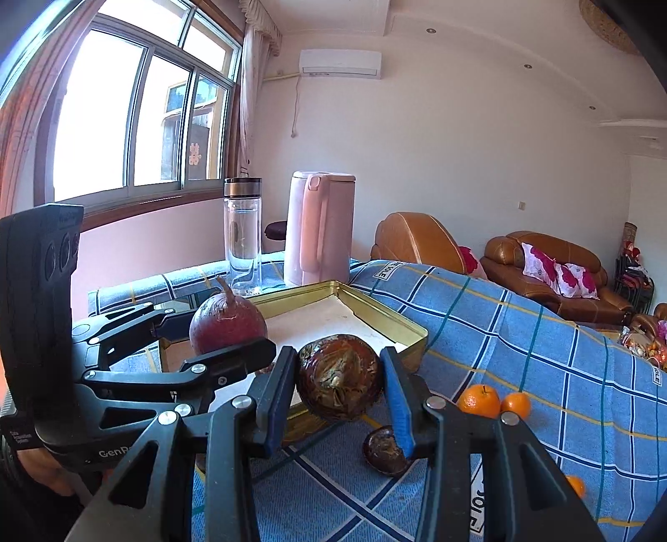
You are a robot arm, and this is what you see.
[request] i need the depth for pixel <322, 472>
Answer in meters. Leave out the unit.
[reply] 0.169
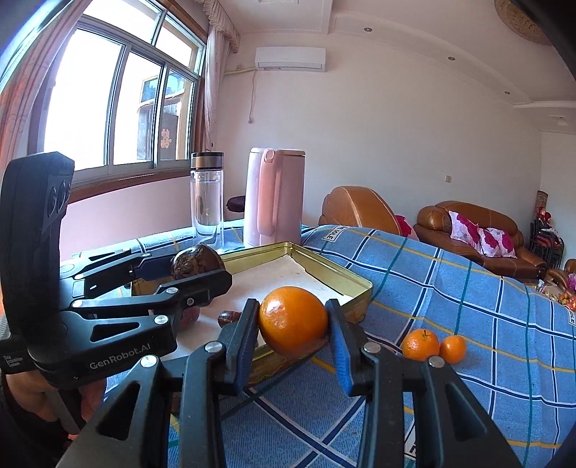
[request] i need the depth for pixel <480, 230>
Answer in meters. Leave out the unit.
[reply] 1.820
